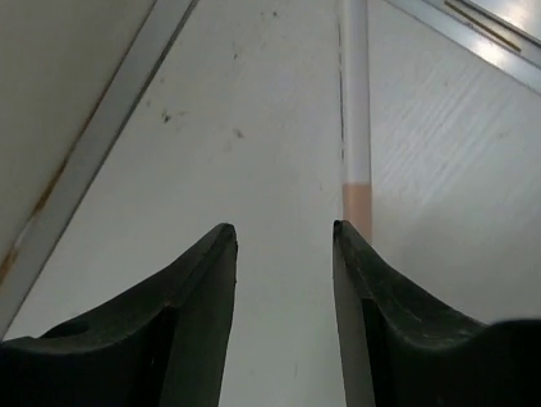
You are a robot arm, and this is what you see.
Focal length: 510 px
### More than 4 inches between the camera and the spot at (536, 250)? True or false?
True.

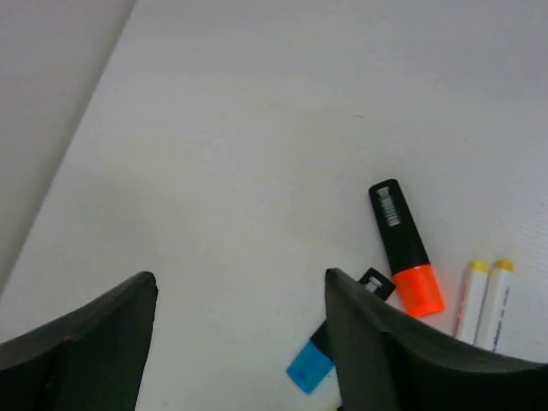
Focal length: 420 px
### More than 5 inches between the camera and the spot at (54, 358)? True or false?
False.

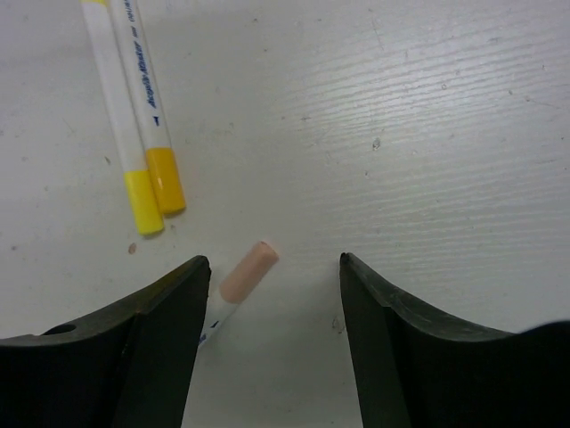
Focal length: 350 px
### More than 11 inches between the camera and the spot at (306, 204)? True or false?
False.

